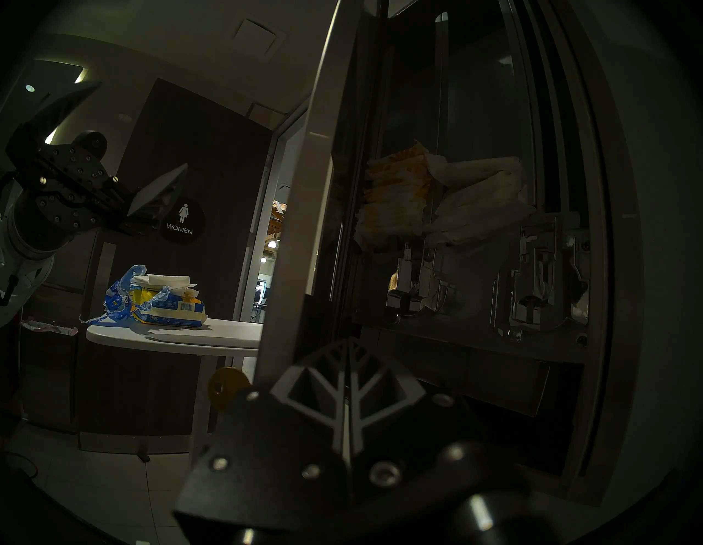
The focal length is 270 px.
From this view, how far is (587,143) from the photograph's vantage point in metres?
0.168

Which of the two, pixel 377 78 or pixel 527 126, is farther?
pixel 377 78

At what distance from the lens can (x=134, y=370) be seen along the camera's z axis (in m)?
1.422

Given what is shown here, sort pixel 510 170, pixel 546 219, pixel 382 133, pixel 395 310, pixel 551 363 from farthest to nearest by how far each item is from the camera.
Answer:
pixel 382 133, pixel 395 310, pixel 510 170, pixel 546 219, pixel 551 363

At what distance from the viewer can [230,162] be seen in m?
1.821

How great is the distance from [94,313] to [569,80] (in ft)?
6.706

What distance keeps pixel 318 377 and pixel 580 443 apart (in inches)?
7.26

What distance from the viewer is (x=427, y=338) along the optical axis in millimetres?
268

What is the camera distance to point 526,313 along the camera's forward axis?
0.186 meters

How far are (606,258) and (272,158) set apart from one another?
220.9 cm

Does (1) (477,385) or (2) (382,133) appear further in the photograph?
(2) (382,133)

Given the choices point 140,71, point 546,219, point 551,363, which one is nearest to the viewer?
point 551,363

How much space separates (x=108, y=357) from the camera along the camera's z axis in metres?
1.330

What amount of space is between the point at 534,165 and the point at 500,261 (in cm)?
9.8

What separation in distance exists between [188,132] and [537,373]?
2.129 metres

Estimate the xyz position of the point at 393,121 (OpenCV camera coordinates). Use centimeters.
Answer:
(7.3, -23.3, 40.3)

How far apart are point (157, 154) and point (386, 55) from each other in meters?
1.683

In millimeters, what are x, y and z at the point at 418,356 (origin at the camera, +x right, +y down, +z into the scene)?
(75, 91, 275)

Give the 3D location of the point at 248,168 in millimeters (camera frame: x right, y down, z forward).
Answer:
(-724, -750, 1914)

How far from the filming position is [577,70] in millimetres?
175

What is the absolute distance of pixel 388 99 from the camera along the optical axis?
16.81 inches

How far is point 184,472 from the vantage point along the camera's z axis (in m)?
1.373

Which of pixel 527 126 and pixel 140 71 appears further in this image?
pixel 140 71
